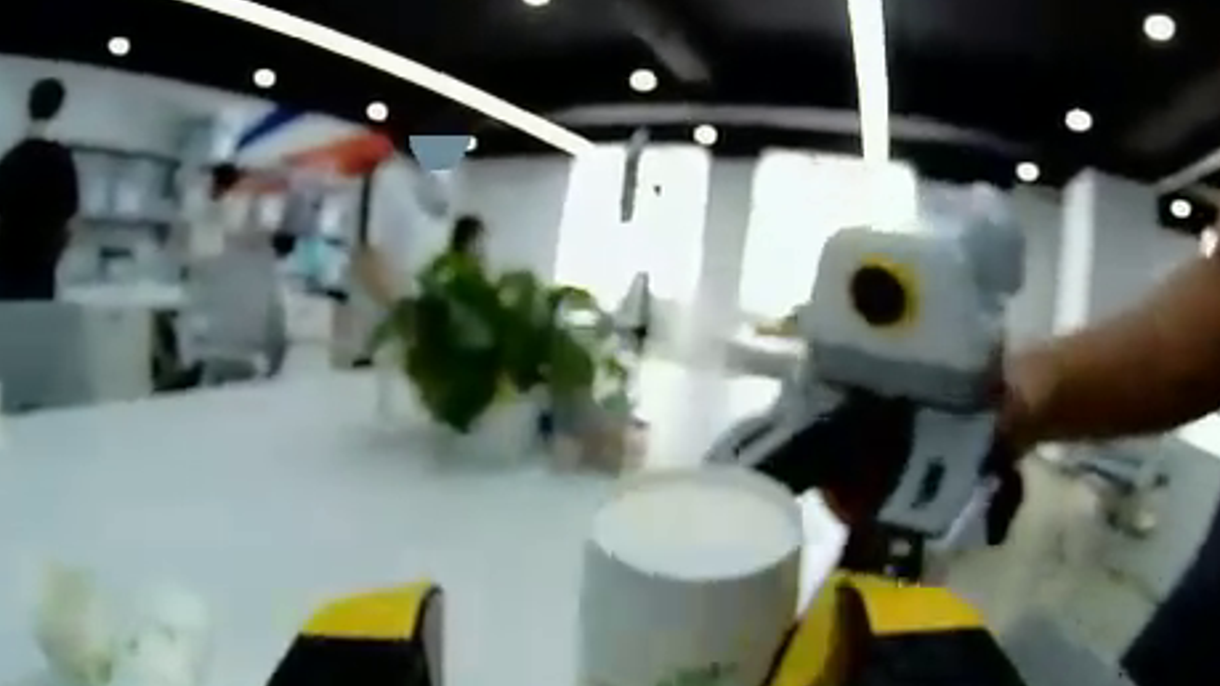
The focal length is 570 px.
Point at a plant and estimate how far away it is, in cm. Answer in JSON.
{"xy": [490, 339], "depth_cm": 73.3}
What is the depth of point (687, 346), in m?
5.492
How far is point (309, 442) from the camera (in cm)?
77.3
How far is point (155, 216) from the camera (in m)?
3.443
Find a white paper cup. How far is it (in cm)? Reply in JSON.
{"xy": [689, 572], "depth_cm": 10.8}
